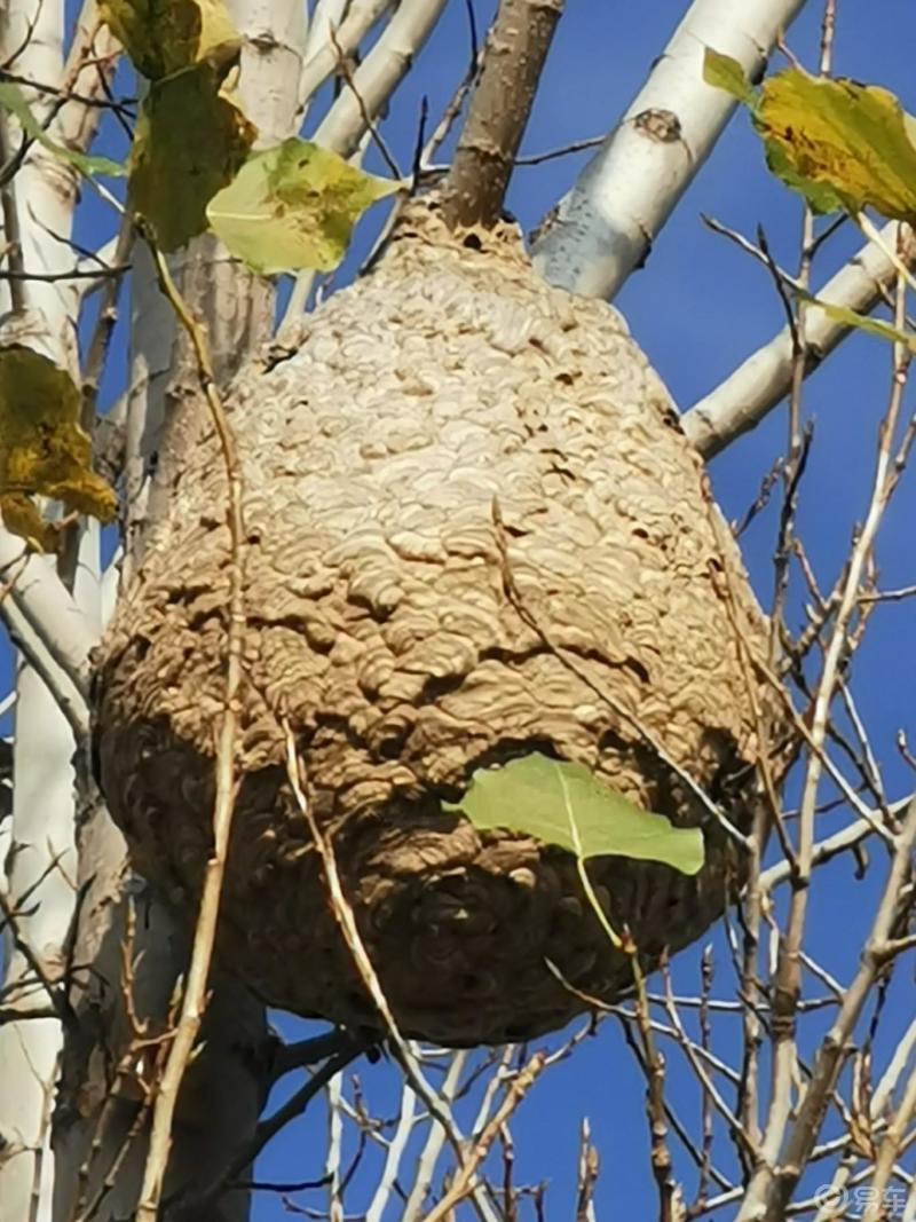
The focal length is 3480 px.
[request] Does the yellow leaf at pixel [294, 206] fit in 0.03 m of space side to side? Answer yes or no.
[reply] No
